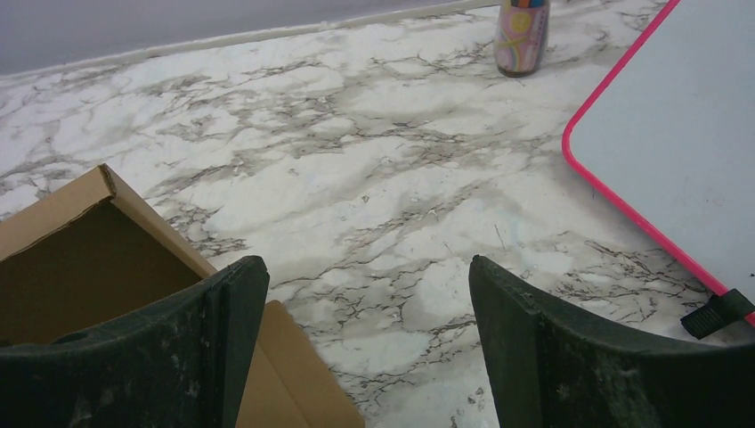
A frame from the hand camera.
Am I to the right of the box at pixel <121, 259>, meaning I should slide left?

Yep.

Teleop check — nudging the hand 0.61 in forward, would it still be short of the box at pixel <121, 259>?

Yep.

